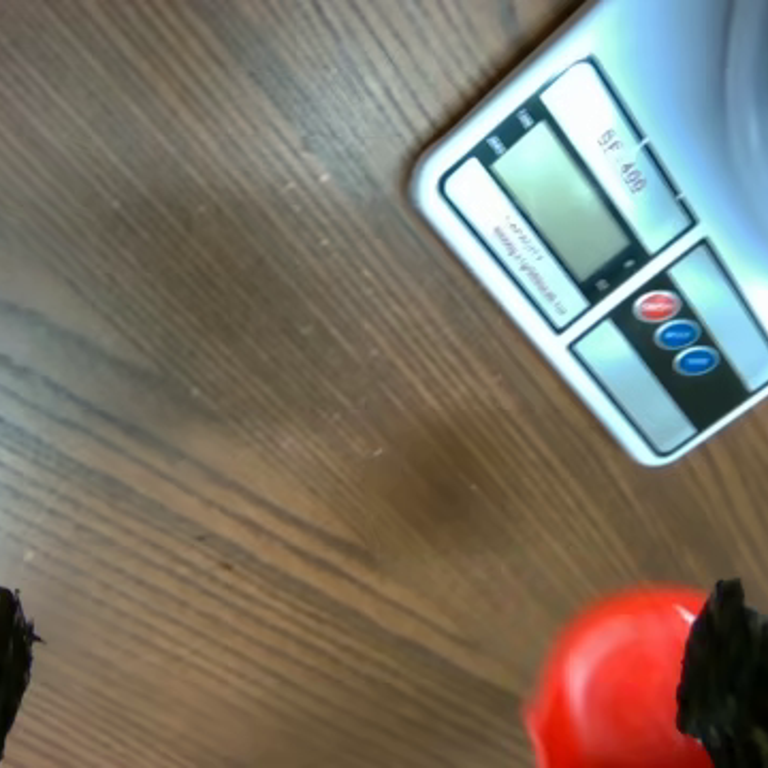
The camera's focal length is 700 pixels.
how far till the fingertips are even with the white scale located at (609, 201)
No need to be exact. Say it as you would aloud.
Fifteen centimetres
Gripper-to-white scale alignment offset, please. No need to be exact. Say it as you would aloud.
Right: seven centimetres, up: three centimetres
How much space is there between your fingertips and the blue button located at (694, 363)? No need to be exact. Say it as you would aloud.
Nineteen centimetres
